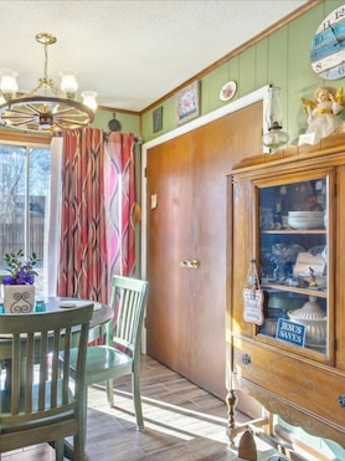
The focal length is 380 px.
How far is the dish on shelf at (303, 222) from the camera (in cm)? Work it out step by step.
Edges: (287, 220), (322, 222)
Physical span ≈ 15.9 cm
Apparent span = √((322 - 287)² + (222 - 220)²) = 35 px
Distance = focal length × physical span / apparent span = 380 × 15.9 / 35 = 172.6 cm
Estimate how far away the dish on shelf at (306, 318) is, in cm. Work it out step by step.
Edges: (301, 306), (326, 345)
Physical span ≈ 19.9 cm
Apparent span = √((326 - 301)² + (345 - 306)²) = 46 px
Distance = focal length × physical span / apparent span = 380 × 19.9 / 46 = 164.4 cm
